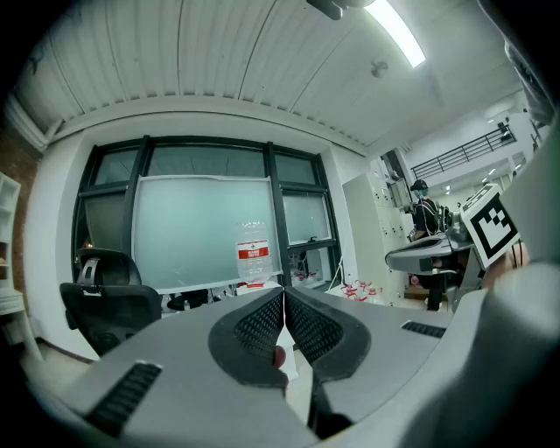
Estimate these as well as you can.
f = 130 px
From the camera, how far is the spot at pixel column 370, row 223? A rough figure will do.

about 5 feet

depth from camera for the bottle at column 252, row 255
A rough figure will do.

about 3 feet

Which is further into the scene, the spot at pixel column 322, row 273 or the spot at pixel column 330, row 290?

the spot at pixel column 322, row 273

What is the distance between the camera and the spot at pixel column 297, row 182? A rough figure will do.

about 6 feet

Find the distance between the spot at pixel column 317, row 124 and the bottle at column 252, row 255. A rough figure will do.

about 7 feet

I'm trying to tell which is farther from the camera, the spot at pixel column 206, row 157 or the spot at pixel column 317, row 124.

the spot at pixel column 317, row 124

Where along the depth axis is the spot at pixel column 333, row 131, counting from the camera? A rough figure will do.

about 7 feet

